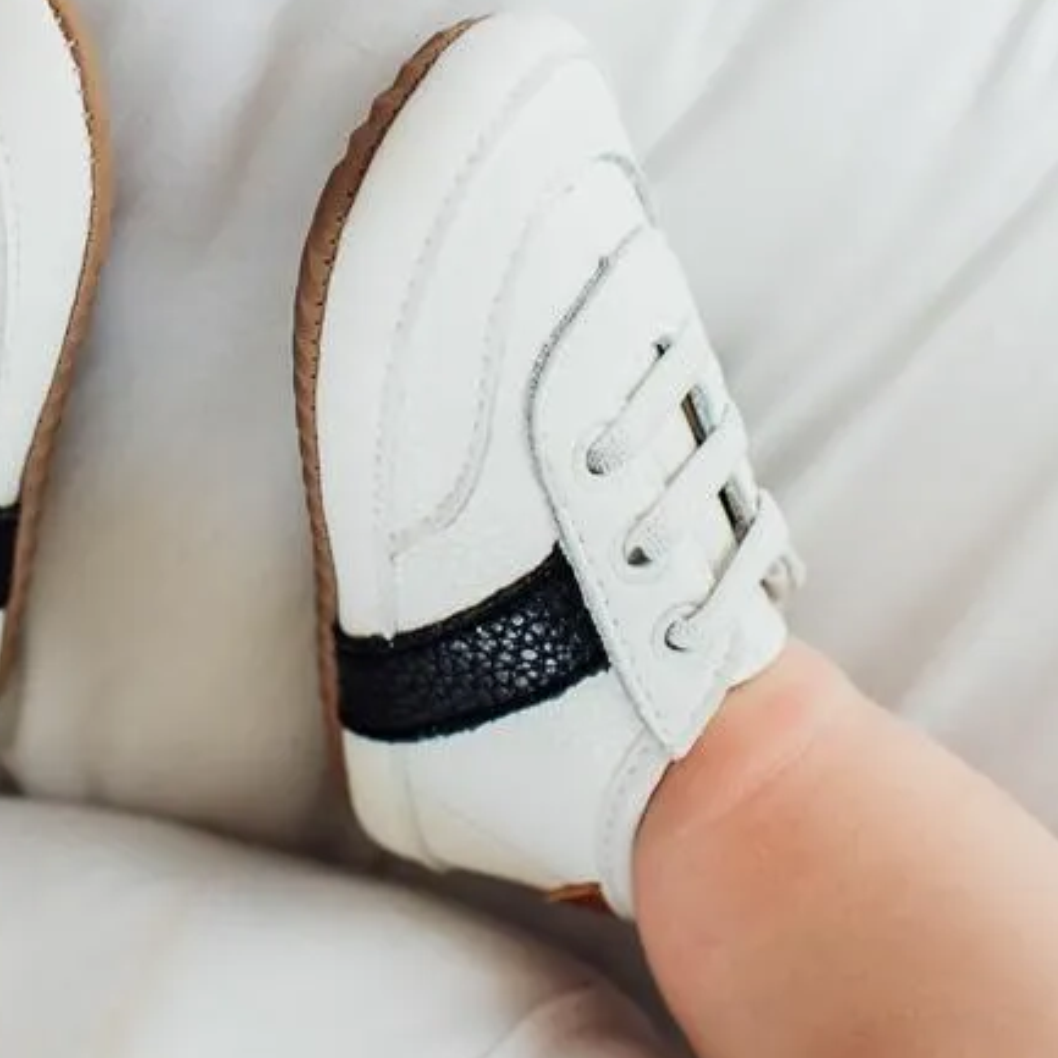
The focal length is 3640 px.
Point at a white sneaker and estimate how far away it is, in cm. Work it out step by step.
Pixel: (516, 472)
Opposite edges: (480, 25), (560, 890)
Apparent span = √((560 - 480)² + (890 - 25)²) = 869 px
Physical span ≈ 11.8 cm
Distance = focal length × physical span / apparent span = 3640 × 11.8 / 869 = 49.4 cm
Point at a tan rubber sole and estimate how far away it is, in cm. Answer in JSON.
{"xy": [89, 265], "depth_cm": 50.0}
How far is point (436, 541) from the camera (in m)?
0.49
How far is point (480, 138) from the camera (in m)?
0.48
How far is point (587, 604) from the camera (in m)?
0.50
